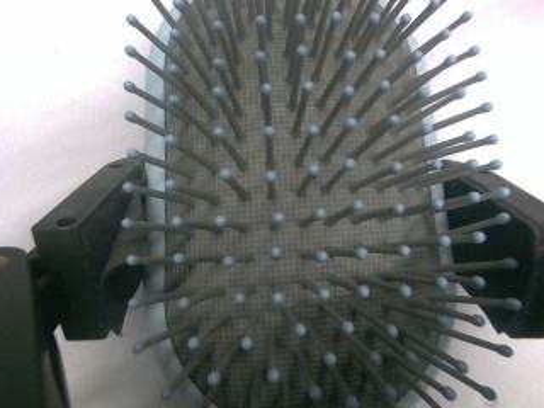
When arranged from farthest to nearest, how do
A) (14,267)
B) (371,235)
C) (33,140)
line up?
(33,140)
(371,235)
(14,267)

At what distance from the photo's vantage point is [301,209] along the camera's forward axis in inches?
3.23

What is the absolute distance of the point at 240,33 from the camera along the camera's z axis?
0.280 feet

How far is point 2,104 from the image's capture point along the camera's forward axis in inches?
4.13

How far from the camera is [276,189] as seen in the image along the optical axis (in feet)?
0.270

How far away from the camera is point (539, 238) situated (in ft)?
0.199

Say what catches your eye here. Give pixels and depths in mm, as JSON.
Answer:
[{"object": "light-blue hairbrush", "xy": [284, 211], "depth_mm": 82}]

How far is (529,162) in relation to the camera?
0.105m

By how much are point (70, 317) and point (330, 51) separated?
78 mm

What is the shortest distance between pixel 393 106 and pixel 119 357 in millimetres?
92

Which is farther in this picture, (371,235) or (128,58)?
(128,58)

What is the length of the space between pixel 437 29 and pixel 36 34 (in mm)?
119

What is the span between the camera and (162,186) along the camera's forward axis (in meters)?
0.083

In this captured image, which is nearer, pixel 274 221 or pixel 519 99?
pixel 274 221

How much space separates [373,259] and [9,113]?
10.6 centimetres

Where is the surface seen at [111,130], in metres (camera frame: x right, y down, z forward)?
(-0.045, -0.021, 0.104)

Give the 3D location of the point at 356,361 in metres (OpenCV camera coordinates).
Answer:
(0.018, 0.034, 0.079)

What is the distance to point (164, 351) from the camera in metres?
0.079
